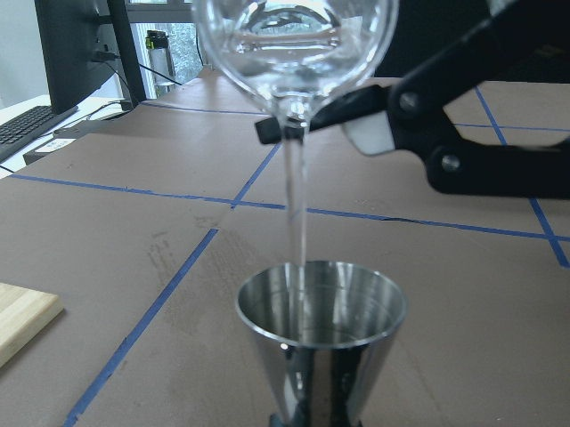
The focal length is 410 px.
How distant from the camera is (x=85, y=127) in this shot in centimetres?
98.7

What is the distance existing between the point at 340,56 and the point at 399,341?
29.9 cm

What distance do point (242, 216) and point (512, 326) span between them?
0.331 meters

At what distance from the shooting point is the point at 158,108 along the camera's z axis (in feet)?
3.241

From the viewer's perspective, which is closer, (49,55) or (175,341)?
(175,341)

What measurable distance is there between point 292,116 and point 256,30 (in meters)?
0.028

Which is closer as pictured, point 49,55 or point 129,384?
point 129,384

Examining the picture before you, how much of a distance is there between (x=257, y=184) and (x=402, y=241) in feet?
0.789

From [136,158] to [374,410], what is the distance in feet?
1.924

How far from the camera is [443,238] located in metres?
0.491

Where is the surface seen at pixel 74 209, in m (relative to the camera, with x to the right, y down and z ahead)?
(-0.294, -0.009, 0.577)

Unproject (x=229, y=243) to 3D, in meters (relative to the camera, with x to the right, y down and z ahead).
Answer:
(-0.067, 0.033, 0.496)

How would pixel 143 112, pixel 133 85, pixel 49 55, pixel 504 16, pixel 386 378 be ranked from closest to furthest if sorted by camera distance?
pixel 504 16
pixel 386 378
pixel 49 55
pixel 143 112
pixel 133 85

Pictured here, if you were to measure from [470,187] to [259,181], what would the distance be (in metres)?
0.538

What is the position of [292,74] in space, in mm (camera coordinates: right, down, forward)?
(2, -41, 120)

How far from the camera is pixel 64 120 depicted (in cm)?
124.9

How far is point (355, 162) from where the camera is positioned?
0.691 m

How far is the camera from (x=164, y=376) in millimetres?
334

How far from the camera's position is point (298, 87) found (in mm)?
119

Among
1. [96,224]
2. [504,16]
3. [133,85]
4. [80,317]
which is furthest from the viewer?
[133,85]

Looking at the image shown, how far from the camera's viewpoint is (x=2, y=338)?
13.79 inches

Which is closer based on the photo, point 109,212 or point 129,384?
point 129,384

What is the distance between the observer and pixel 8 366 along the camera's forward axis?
1.131 ft
